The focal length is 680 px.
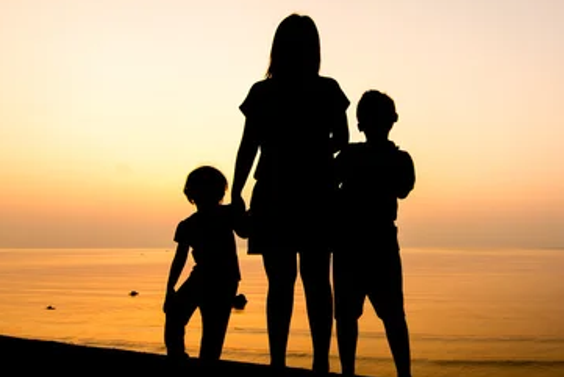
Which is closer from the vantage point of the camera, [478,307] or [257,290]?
[478,307]

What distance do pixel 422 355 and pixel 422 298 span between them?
35.8 ft

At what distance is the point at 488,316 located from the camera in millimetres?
16263

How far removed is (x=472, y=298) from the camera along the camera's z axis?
2149 centimetres

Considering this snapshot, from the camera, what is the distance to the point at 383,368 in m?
9.81

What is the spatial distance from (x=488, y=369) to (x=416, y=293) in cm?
1406

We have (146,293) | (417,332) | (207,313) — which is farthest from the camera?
(146,293)

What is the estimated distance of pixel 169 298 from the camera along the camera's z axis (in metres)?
5.63

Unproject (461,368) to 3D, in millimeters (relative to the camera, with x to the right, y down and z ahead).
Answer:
(2652, 2649, 9958)

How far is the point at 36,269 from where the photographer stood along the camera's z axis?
1742 inches

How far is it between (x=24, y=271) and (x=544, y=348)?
35.9 m

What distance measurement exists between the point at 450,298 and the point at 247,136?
18.9m

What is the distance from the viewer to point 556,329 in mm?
14003

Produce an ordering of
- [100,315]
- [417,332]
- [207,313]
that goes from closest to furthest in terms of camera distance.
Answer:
1. [207,313]
2. [417,332]
3. [100,315]

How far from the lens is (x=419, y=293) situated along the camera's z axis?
23743mm

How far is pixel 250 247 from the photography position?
3.91 meters

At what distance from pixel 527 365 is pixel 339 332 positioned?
6.44 metres

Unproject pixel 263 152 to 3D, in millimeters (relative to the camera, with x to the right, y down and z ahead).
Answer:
(-105, -208, 3933)

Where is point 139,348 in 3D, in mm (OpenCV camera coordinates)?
(-2278, 2570, 11427)

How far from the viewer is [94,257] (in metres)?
82.8

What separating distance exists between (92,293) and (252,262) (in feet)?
125

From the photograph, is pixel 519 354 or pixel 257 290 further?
pixel 257 290

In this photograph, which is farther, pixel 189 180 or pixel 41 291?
pixel 41 291
